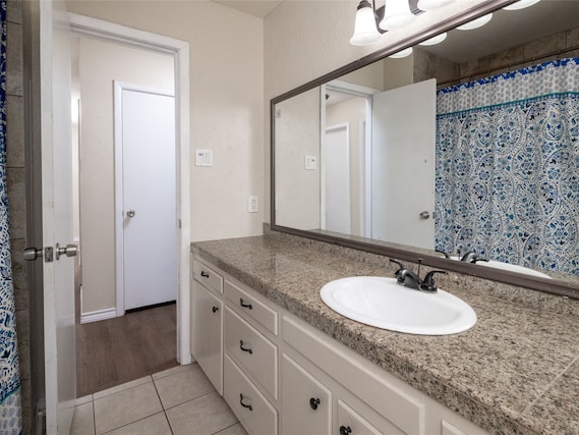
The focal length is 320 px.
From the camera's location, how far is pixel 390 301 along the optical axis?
112 cm

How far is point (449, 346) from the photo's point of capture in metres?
0.71

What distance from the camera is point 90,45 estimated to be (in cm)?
278

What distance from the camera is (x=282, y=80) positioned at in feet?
7.06

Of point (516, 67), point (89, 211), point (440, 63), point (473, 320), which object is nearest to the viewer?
point (473, 320)

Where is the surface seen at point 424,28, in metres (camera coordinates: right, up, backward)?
(0.54, 0.75, -1.26)

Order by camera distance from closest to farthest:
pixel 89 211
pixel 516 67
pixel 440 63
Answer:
pixel 516 67 → pixel 440 63 → pixel 89 211

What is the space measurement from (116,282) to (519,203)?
3056 mm

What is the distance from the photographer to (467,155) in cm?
114

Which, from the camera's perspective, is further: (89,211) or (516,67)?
(89,211)

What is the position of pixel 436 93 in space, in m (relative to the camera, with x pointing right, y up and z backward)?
(0.57, 0.48, -1.23)

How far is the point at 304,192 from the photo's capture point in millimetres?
2017

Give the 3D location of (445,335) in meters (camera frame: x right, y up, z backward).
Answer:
(0.37, -0.28, -0.76)

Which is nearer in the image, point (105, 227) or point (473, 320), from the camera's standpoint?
point (473, 320)

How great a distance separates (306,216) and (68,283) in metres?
1.24

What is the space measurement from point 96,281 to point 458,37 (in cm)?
311

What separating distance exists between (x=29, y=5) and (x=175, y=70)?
0.83m

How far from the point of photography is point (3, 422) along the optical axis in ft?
3.95

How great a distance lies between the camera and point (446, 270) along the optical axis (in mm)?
1175

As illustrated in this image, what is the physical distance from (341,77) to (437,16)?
541 mm

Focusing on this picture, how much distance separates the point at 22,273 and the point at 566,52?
2079 mm

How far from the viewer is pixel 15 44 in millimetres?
1349

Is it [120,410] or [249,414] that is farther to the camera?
[120,410]
